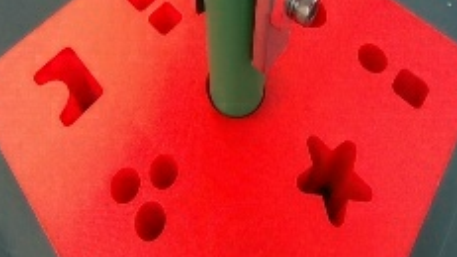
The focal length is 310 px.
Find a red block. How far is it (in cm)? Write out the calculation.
Pixel: (157, 206)
Opposite edges: (3, 57), (417, 232)
Apparent size = √((417 - 3)² + (232 - 57)²) = 449 px
Real size ≈ 24.4 cm
Depth = focal length · real size / apparent size = 310 · 24.4 / 449 = 16.8 cm
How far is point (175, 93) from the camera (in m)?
0.181
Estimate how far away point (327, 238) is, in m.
0.145
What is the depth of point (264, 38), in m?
0.123
